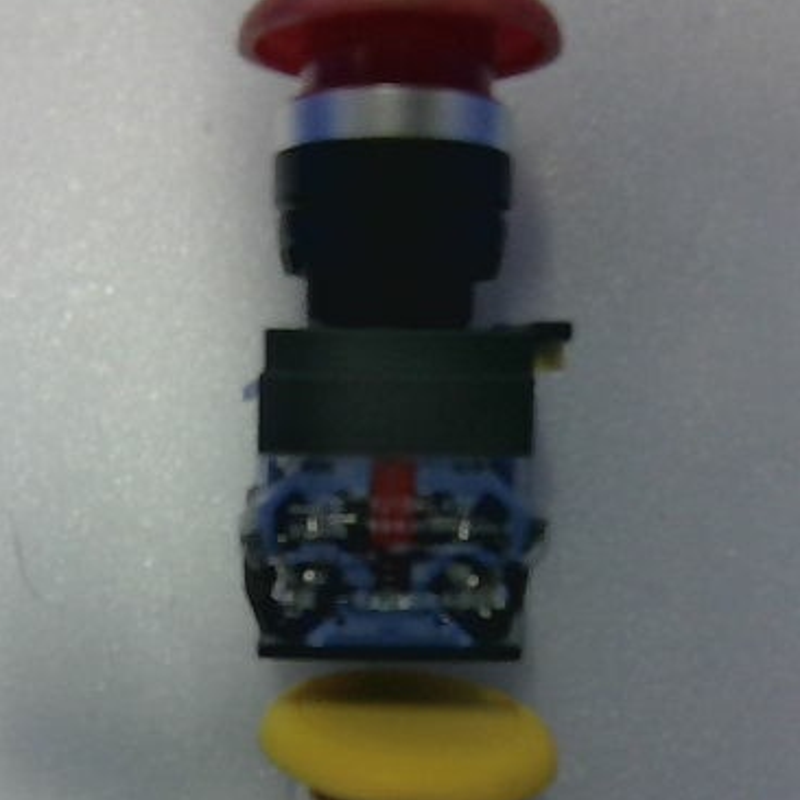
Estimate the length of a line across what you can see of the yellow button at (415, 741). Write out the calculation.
Real span ≈ 3.9 cm
Edges: (261, 732), (553, 750)
Span in pixels = √((553 - 261)² + (750 - 732)²) = 293 px
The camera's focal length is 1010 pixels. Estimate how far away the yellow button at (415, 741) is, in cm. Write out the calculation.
Depth = focal length × real span / span in pixels = 1010 × 3.9 / 293 = 13.4 cm
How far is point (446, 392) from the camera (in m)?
0.121
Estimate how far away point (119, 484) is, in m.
0.157
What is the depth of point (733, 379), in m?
0.153
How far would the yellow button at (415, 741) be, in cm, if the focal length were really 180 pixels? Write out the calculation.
Depth = focal length × real span / span in pixels = 180 × 3.9 / 293 = 2.4 cm
